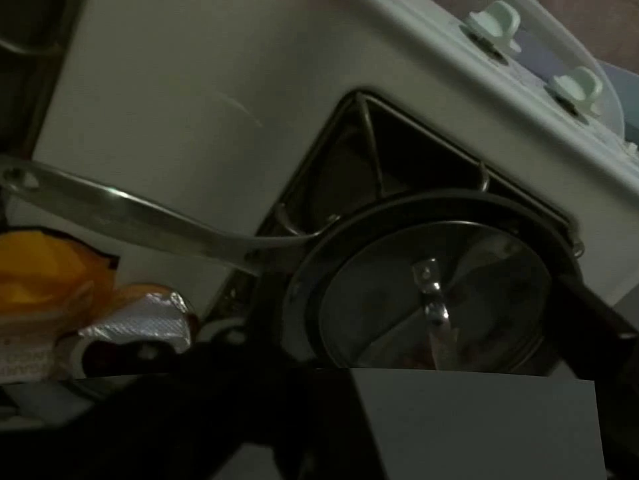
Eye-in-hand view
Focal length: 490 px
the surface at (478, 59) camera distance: 34 cm
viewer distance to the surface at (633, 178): 36 cm
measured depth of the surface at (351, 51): 32 cm
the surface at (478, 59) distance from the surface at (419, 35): 5 cm
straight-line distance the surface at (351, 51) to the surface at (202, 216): 16 cm
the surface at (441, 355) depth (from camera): 33 cm
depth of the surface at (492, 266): 33 cm
